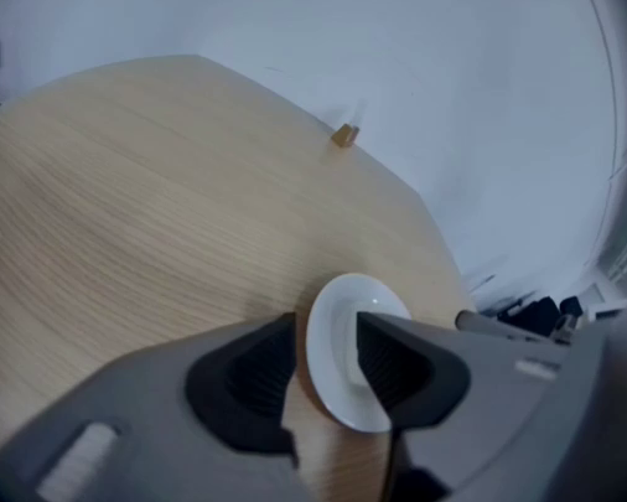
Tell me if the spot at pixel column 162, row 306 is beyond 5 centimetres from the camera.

Yes

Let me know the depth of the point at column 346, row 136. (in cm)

It's 42.5 centimetres away.

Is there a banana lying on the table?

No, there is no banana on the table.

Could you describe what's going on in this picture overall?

A gripper with two dark, ribbed fingers is reaching over a light wood-grain table, with a white dish between its fingertips. A small brownish-amber object sits near the far edge of the table. Beyond it is a pale, plain surface, with some dark clutter off to the right.

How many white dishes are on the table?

Just one.

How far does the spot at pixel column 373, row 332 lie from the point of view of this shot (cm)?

About 8.7 centimetres from the camera.

